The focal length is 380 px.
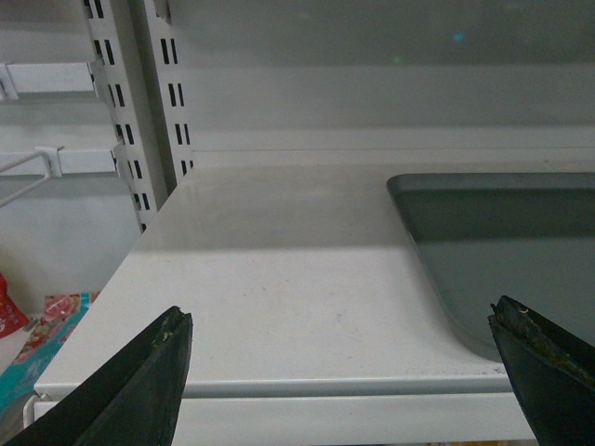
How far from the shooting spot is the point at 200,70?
18.20 inches

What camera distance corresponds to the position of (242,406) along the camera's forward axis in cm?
20.8

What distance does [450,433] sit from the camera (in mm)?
211

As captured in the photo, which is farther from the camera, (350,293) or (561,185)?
(561,185)

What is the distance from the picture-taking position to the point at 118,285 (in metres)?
0.295

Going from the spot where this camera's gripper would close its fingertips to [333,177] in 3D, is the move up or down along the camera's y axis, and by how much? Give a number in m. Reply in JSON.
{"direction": "up", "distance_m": 0.091}

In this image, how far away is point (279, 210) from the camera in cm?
40.6

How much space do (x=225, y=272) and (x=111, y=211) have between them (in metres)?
0.328

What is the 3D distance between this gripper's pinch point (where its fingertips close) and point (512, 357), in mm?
45

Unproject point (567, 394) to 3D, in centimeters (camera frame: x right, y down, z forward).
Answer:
(5.4, 3.4, 7.6)

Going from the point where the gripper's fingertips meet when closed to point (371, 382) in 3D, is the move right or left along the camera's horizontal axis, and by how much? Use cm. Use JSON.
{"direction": "right", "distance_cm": 2.9}

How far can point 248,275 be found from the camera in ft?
0.998

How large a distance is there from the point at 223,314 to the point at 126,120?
35.3cm

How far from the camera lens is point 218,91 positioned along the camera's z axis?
1.562 ft

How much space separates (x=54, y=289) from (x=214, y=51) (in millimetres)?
454

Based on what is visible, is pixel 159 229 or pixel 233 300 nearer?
pixel 233 300

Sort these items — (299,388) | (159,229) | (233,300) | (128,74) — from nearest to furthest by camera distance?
(299,388) < (233,300) < (159,229) < (128,74)

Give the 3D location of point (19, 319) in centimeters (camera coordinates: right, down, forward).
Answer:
(-44.6, 14.1, 58.7)

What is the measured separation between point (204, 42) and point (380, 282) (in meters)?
0.357

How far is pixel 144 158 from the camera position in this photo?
51.7 centimetres

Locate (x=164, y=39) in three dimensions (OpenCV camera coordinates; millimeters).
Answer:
(-166, -225, 442)

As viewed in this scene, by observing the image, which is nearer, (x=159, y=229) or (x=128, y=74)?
(x=159, y=229)

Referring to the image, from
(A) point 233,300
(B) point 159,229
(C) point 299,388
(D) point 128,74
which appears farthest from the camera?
(D) point 128,74

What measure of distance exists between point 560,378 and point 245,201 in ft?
1.238

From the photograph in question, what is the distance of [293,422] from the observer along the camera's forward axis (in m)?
0.209

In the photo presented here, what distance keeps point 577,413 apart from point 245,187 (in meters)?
0.417

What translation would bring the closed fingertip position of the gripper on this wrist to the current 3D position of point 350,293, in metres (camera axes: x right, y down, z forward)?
(0.025, 0.025, 0.181)
